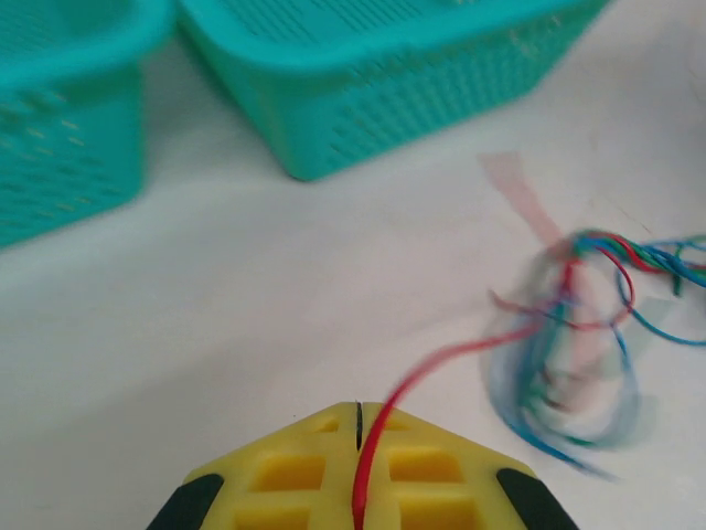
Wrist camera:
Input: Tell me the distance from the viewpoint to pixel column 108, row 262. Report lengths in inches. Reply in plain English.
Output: Relative to the camera, pixel column 108, row 262 sits at a depth of 8.5 in.
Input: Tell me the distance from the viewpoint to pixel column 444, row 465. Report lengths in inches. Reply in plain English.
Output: Relative to the camera, pixel column 444, row 465 sits at a depth of 2.8 in.
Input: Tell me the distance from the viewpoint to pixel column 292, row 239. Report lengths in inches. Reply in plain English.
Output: Relative to the camera, pixel column 292, row 239 sits at a depth of 9.1 in.
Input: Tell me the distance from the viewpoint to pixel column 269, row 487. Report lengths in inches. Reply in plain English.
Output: Relative to the camera, pixel column 269, row 487 sits at a depth of 2.6 in.
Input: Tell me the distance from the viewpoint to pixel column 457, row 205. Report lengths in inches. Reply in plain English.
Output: Relative to the camera, pixel column 457, row 205 sits at a depth of 9.9 in.
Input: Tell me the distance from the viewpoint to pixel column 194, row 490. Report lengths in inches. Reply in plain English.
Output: Relative to the camera, pixel column 194, row 490 sits at a depth of 2.4 in.
